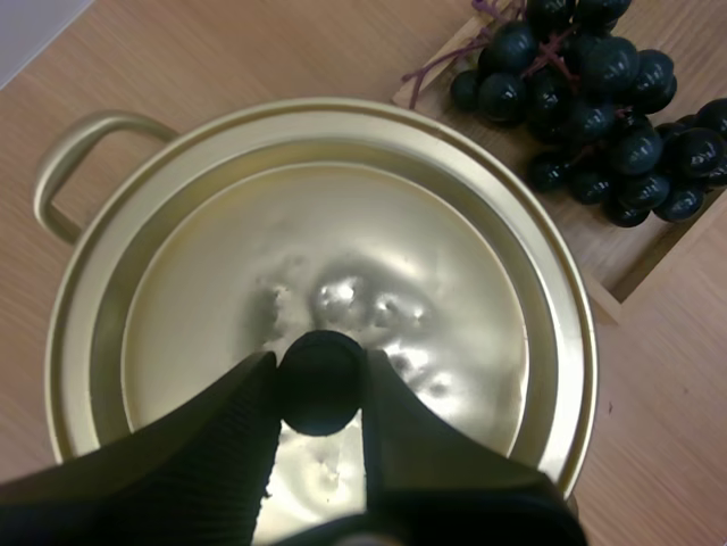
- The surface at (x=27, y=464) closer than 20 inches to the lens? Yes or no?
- Yes
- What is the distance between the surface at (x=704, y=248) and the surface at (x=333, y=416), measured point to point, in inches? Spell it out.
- Ten inches
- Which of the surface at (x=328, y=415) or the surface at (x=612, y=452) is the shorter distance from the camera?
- The surface at (x=328, y=415)
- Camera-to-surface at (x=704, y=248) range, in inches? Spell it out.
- Ten inches
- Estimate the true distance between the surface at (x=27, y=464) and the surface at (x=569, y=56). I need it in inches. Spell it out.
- Thirteen inches
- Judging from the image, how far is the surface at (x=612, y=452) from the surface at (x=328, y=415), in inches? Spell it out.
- Eight inches
